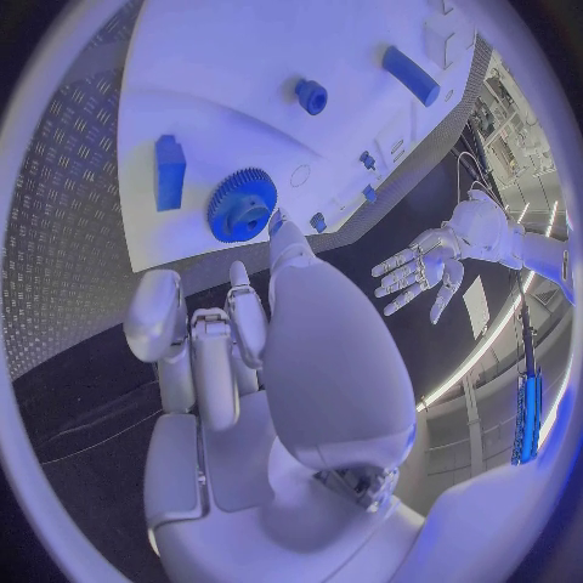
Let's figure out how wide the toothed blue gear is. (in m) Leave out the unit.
0.055
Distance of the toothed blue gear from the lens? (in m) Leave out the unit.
0.108
